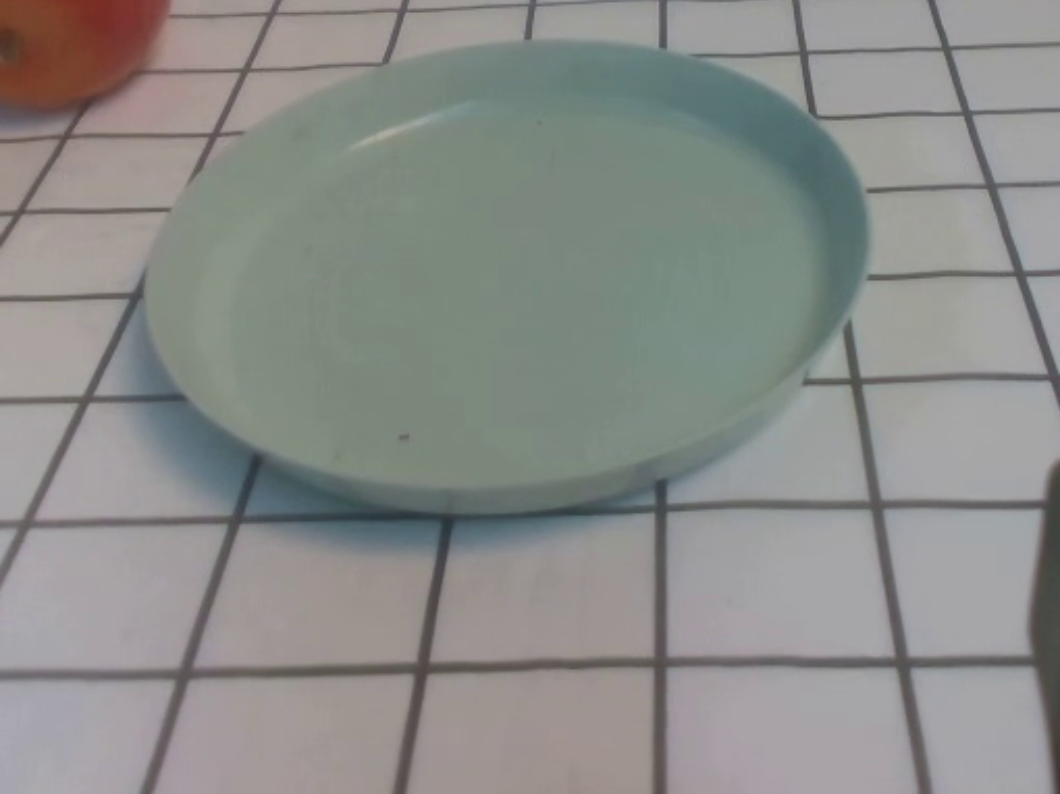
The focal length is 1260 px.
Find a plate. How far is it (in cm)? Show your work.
Position in the image: (524, 275)
Opposite edges: (148, 309), (867, 247)
Size in pixels = √((867 - 148)² + (309 - 247)²) = 722 px
Physical size ≈ 18.6 cm
Distance from the camera = focal length · physical size / size in pixels = 1260 · 18.6 / 722 = 32.5 cm
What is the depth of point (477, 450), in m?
0.302
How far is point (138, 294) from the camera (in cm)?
36.3
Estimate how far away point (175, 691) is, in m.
0.261
